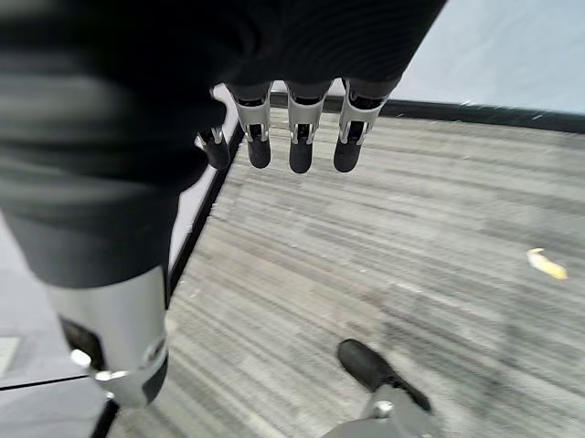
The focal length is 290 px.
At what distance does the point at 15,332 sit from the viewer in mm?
521

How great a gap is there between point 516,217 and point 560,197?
0.250ft

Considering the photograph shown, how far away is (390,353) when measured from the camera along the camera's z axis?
542 mm

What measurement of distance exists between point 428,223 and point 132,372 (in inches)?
24.13

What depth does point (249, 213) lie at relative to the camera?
800 mm

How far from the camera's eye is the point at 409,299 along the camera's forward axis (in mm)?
558

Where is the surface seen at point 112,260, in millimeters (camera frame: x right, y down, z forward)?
(-35, 6, 61)

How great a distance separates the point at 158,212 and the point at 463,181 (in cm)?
66.3

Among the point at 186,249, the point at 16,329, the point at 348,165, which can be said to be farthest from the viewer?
the point at 186,249

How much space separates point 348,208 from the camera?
26.42 inches

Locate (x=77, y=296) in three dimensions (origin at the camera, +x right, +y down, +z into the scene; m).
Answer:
(-0.044, 0.014, 0.063)

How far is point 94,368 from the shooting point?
80mm

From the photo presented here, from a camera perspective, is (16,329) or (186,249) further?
(186,249)

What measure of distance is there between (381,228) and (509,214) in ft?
0.73

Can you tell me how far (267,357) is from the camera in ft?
2.10

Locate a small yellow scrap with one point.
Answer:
(547,264)

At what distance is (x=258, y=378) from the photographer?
634mm

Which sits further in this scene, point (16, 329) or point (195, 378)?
point (195, 378)
